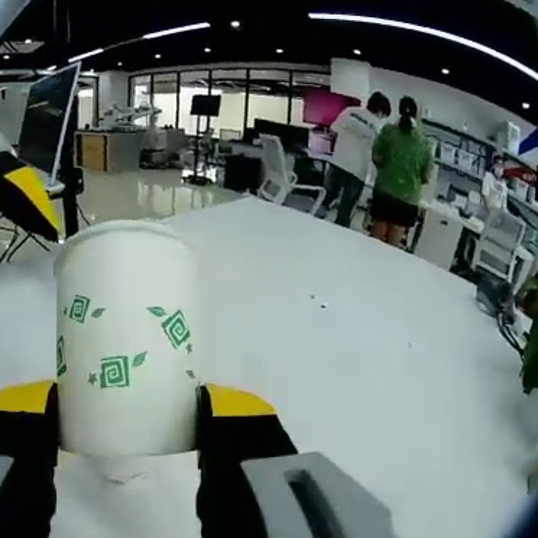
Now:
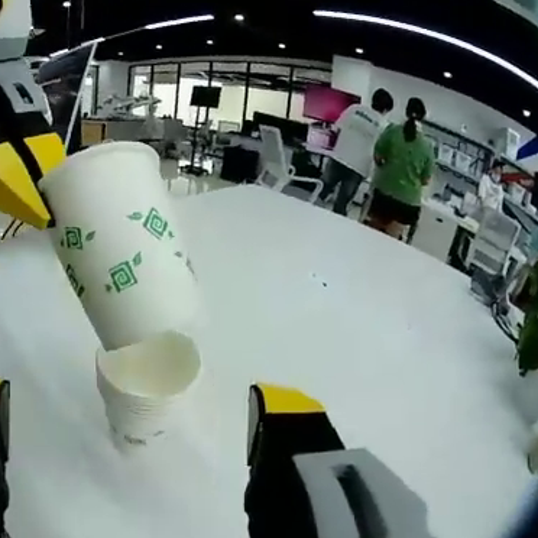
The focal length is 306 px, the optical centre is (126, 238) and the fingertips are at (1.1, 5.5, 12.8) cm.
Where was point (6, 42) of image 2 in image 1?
out of view
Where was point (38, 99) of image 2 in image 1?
[1, 141]
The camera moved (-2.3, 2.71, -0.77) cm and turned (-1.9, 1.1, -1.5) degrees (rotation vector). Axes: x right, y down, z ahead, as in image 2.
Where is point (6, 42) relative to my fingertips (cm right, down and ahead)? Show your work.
Match in image 1: out of view, so can't triangulate
Depth ≈ 15.8 cm
Right of the camera ≈ -7.8 cm
Down from the camera ≈ -12.8 cm
Offset = (right, down, depth) - fingertips = (-7.8, -12.8, 15.8) - (1.1, 5.5, 12.8) = (-8.9, -18.3, 3.0) cm
Between the fingers? no
